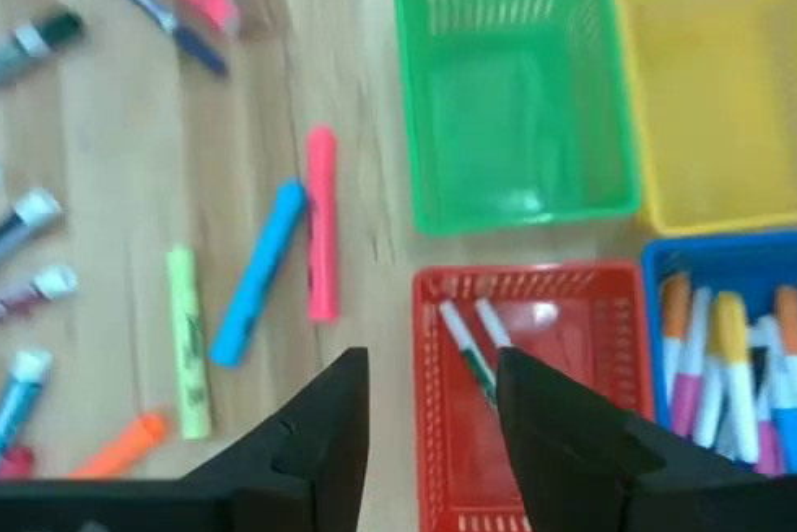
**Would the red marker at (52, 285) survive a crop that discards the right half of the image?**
yes

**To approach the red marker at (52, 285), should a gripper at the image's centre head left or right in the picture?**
left

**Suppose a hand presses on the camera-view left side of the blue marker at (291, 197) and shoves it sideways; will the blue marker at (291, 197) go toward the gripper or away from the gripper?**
toward the gripper

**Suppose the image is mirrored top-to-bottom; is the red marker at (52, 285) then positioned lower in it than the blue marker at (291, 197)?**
no

